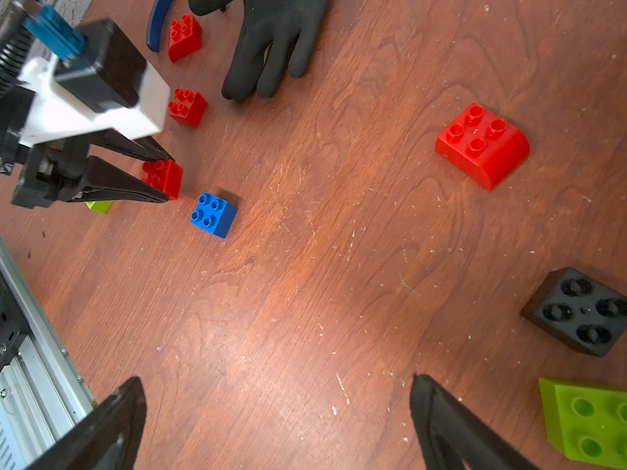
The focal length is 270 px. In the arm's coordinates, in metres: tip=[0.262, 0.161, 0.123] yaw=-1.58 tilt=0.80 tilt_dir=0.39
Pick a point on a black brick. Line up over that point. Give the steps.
Black brick: at (581, 311)
Going straight down, the gripper lands at: (340, 352)
Error right in the image ≈ 0.132 m
Error up in the image ≈ 0.028 m
Image right, in the arm's axes = (cos(yaw), sin(yaw)) = (cos(-1.58), sin(-1.58)) = (-0.009, -1.000)
Image up, in the arm's axes = (-sin(yaw), cos(yaw)) = (1.000, -0.009)
Move = error right * image right + error up * image up = 0.132 * (-0.009, -1.000) + 0.028 * (1.000, -0.009) = (0.027, -0.132) m
Target = tip + move = (0.262, 0.161) + (0.027, -0.132) = (0.289, 0.029) m
Distance to move = sqrt(0.027^2 + (-0.132)^2) = 0.135 m
Lined up to begin with (within 0.02 m)? 0.135 >= 0.02, so no
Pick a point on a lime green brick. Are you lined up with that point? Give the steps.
Lime green brick: at (597, 426)
Going straight down, the gripper lands at: (340, 352)
Error right in the image ≈ 0.125 m
Error up in the image ≈ -0.022 m
Image right, in the arm's axes = (cos(yaw), sin(yaw)) = (cos(-1.58), sin(-1.58)) = (-0.009, -1.000)
Image up, in the arm's axes = (-sin(yaw), cos(yaw)) = (1.000, -0.009)
Move = error right * image right + error up * image up = 0.125 * (-0.009, -1.000) + (-0.022) * (1.000, -0.009) = (-0.023, -0.125) m
Target = tip + move = (0.262, 0.161) + (-0.023, -0.125) = (0.239, 0.036) m
Distance to move = sqrt((-0.023)^2 + (-0.125)^2) = 0.127 m
Lined up (within 0.02 m)? 0.127 >= 0.02, so no
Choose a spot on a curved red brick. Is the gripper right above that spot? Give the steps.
Curved red brick: at (482, 144)
Going straight down, the gripper lands at: (340, 352)
Error right in the image ≈ 0.102 m
Error up in the image ≈ 0.126 m
Image right, in the arm's axes = (cos(yaw), sin(yaw)) = (cos(-1.58), sin(-1.58)) = (-0.009, -1.000)
Image up, in the arm's axes = (-sin(yaw), cos(yaw)) = (1.000, -0.009)
Move = error right * image right + error up * image up = 0.102 * (-0.009, -1.000) + 0.126 * (1.000, -0.009) = (0.125, -0.103) m
Target = tip + move = (0.262, 0.161) + (0.125, -0.103) = (0.387, 0.058) m
Distance to move = sqrt(0.125^2 + (-0.103)^2) = 0.162 m
Lined up (within 0.02 m)? 0.162 >= 0.02, so no
